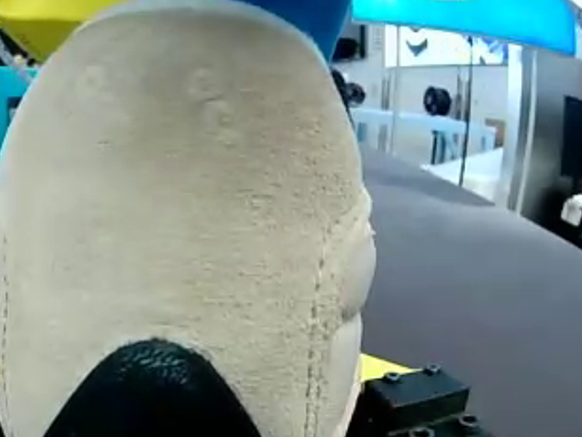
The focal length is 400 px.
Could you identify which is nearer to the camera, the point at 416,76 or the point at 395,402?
the point at 395,402

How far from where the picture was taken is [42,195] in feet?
0.195

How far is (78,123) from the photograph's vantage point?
0.061 meters

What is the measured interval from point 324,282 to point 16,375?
5.9 cm

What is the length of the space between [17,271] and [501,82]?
358.7cm

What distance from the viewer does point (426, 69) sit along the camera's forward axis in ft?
12.989

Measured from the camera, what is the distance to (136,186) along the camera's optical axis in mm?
61

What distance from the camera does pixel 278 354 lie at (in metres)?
0.065

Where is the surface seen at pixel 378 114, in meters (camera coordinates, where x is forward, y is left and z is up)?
(2.227, -0.527, 0.580)

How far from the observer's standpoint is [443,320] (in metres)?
0.212

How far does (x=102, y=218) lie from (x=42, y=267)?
1.5cm

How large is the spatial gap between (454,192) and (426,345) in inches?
15.12

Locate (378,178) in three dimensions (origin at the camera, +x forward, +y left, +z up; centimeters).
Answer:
(55.5, -12.6, 5.4)

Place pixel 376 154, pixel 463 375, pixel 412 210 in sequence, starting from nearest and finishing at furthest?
pixel 463 375 → pixel 412 210 → pixel 376 154

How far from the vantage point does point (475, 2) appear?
1.361 meters

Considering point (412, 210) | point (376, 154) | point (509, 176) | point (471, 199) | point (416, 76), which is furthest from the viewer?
point (416, 76)

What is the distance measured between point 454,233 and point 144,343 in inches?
13.68

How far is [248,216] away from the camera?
66 mm

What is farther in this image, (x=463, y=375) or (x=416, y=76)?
(x=416, y=76)

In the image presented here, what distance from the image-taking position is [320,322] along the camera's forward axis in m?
0.069

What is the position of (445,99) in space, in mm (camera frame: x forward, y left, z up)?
(3536, -1533, 1080)

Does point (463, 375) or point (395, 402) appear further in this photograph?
point (463, 375)

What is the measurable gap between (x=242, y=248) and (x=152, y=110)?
0.028 metres
